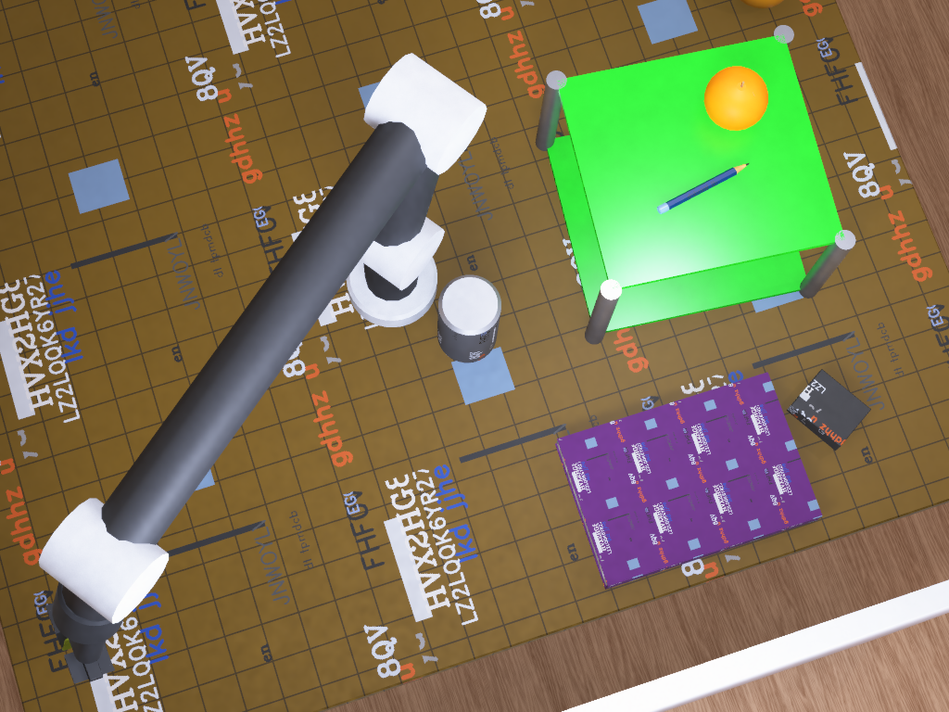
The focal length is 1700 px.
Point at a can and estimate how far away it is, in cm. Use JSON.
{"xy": [468, 318], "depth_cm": 176.6}
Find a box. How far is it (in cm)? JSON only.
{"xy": [828, 410], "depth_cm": 185.3}
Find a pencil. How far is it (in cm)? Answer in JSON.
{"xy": [700, 188], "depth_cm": 174.7}
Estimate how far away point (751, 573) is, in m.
2.708
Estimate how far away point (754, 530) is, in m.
1.814
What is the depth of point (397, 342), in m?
1.884
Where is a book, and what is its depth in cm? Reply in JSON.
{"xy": [687, 480], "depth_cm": 182.6}
